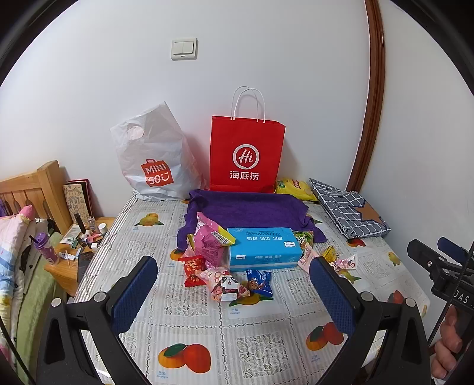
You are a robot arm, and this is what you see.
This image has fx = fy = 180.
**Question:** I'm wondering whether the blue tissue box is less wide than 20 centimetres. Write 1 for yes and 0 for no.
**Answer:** 1

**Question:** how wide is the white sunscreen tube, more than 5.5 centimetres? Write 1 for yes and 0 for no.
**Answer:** white sunscreen tube not visible

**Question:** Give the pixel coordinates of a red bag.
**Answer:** (247, 154)

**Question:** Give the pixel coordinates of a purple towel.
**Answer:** (246, 210)

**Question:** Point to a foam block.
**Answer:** no foam block in this image

